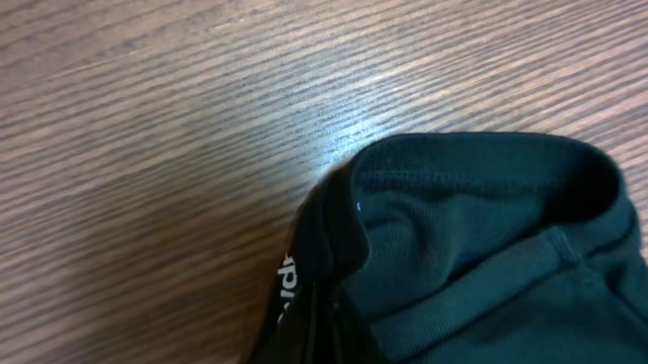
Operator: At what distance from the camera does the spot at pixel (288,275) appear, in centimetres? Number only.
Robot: 10.7
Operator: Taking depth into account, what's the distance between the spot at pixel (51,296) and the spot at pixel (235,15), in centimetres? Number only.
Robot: 10.8
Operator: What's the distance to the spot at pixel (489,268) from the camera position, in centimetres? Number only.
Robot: 11.4
